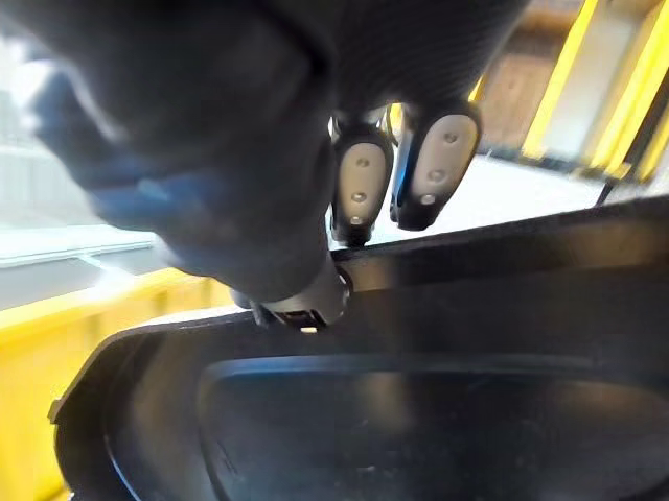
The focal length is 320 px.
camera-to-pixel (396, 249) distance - 5 inches.
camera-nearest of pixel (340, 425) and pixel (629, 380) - Pixel (629, 380).
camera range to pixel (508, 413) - 5 inches.
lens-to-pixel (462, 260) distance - 5 inches.
